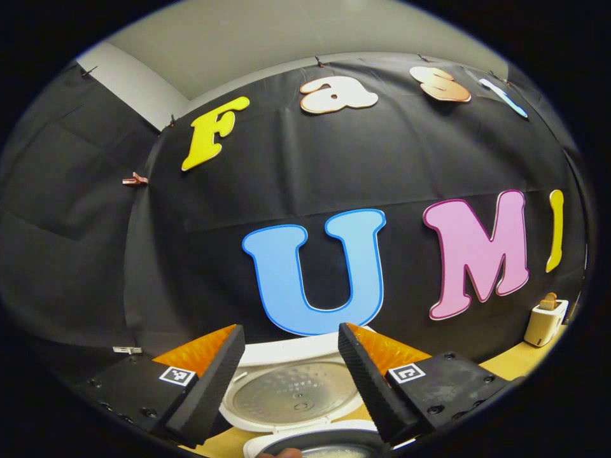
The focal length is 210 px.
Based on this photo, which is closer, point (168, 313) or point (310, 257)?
point (310, 257)

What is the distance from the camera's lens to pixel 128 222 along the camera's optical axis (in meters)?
0.53

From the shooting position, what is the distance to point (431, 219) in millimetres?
379

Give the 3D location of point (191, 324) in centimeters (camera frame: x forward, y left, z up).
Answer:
(49.2, 34.4, -33.4)

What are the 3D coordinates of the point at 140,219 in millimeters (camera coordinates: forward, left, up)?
(563, 594, 46)

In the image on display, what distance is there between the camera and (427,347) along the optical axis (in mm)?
354

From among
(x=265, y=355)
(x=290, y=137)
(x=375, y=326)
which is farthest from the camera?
(x=290, y=137)

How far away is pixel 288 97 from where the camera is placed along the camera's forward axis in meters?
0.57

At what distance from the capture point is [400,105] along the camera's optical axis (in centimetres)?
44.6

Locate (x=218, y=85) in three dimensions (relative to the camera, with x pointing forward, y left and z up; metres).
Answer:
(1.289, 0.749, 1.509)

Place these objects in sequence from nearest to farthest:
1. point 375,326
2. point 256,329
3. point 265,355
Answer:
point 265,355
point 375,326
point 256,329

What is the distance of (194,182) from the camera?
561 millimetres

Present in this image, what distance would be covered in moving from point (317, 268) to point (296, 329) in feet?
0.55

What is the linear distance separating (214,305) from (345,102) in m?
0.78

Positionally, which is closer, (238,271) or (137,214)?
(238,271)

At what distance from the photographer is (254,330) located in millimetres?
450

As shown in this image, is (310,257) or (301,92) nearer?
(310,257)

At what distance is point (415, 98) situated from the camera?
0.43 m

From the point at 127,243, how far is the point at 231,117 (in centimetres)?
63.7

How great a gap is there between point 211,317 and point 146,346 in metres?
0.30

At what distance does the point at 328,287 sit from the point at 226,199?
14.37 inches

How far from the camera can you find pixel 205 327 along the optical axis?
0.48 metres

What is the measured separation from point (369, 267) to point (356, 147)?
0.32 meters
